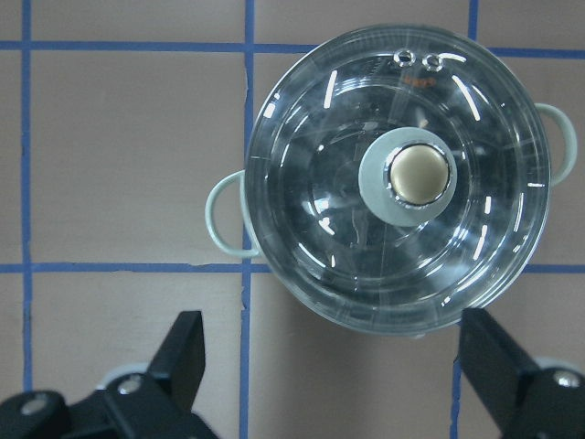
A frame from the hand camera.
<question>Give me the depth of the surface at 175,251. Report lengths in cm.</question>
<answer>Roughly 46.6 centimeters.</answer>
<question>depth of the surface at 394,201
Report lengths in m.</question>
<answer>Roughly 0.279 meters.</answer>
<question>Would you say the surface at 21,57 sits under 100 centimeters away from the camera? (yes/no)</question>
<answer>Yes.</answer>
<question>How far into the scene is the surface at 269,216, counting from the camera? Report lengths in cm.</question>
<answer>Roughly 34.0 centimeters.</answer>
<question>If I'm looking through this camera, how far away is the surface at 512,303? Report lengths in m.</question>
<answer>Roughly 0.476 meters.</answer>
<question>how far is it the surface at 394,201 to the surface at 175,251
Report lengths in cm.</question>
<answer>Roughly 27.5 centimeters.</answer>
